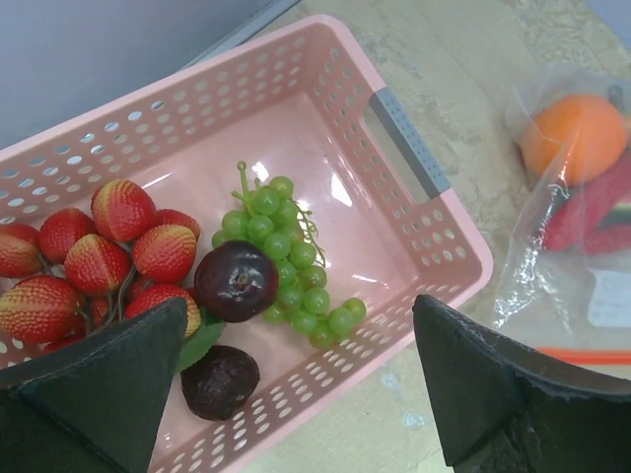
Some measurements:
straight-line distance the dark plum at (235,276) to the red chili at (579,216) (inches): 12
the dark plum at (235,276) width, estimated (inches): 2
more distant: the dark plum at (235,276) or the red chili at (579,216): red chili
